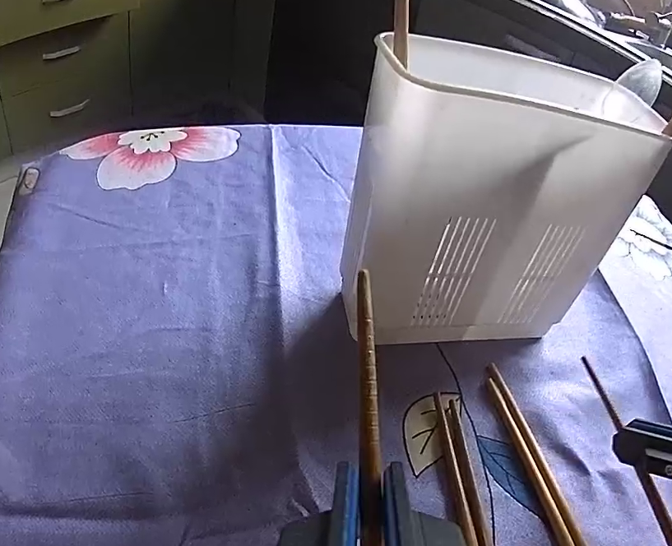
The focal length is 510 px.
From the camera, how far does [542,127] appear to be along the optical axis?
184 millimetres

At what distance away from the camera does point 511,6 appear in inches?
33.62

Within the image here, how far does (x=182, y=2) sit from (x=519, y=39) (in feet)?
3.885

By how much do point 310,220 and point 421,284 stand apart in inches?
5.15

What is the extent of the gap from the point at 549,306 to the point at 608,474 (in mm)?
104

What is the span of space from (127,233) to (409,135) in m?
0.220

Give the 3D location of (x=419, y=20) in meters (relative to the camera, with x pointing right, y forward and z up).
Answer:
(0.179, 1.058, 0.592)

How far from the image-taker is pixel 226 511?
0.201 meters

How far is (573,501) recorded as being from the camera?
8.71 inches

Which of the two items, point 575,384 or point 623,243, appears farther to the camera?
point 623,243

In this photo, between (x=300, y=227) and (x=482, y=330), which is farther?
(x=300, y=227)

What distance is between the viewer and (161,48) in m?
1.601

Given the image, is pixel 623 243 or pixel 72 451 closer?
pixel 72 451

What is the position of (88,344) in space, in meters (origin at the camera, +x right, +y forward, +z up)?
(-0.139, 0.257, -0.035)

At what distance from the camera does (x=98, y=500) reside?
0.639 ft

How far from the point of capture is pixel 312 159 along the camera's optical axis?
0.415m

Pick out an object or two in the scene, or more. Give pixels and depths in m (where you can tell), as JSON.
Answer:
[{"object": "white plastic utensil holder", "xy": [478, 210], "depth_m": 0.215}, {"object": "single brown chopstick", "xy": [372, 440]}]

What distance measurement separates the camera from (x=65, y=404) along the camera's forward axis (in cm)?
22.8
